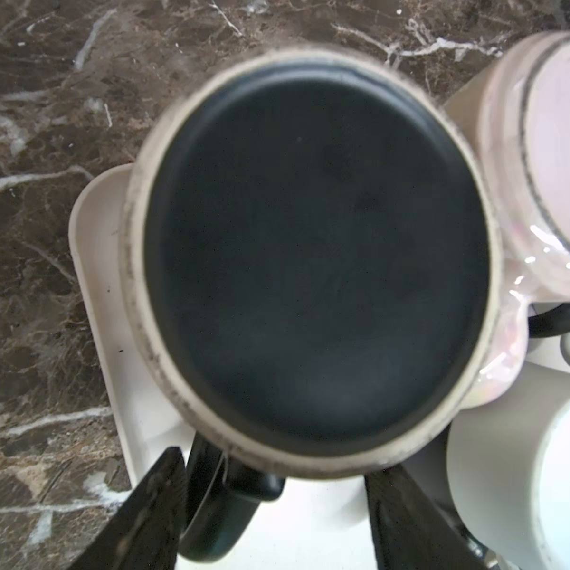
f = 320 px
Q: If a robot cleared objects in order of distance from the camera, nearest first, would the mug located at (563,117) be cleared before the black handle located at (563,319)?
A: yes
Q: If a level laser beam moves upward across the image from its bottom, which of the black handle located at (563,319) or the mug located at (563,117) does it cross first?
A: the black handle
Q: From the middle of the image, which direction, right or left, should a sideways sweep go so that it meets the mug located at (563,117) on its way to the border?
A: right
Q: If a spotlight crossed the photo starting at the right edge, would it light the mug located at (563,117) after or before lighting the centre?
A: before
